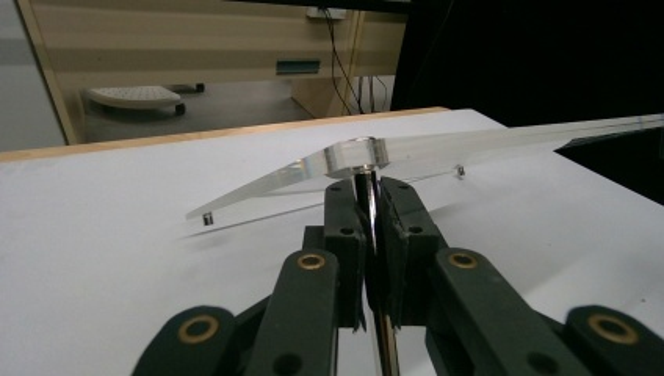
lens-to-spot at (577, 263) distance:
0.32 metres
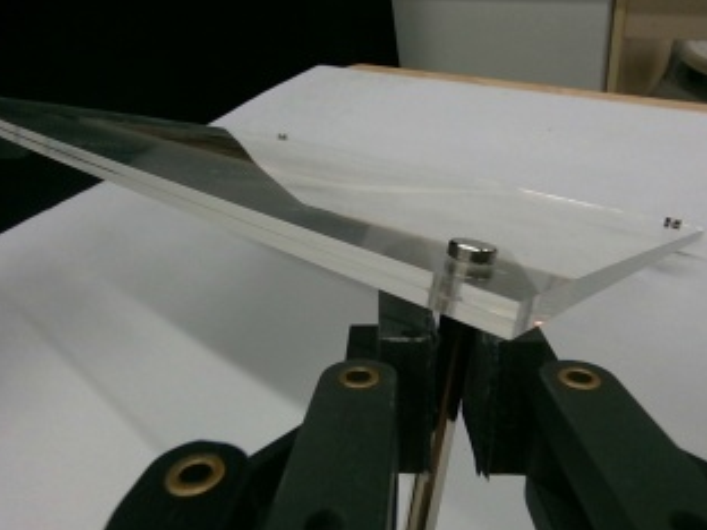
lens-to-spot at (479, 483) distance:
0.18 metres
